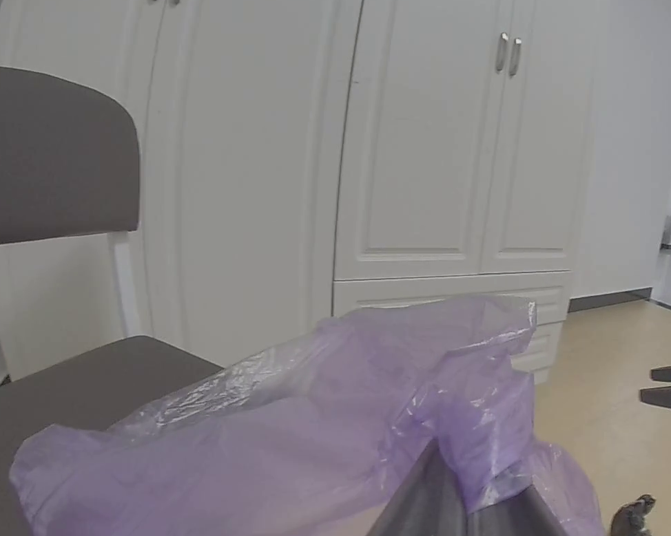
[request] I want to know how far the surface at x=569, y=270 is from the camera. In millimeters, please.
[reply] approximately 978 millimeters
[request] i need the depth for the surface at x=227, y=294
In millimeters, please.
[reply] approximately 799 millimeters
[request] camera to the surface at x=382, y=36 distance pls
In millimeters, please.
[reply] approximately 701 millimeters
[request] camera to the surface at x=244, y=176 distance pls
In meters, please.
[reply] approximately 0.738 meters
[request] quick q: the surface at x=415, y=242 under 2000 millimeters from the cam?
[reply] yes
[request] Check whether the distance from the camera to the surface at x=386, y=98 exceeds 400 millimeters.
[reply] yes
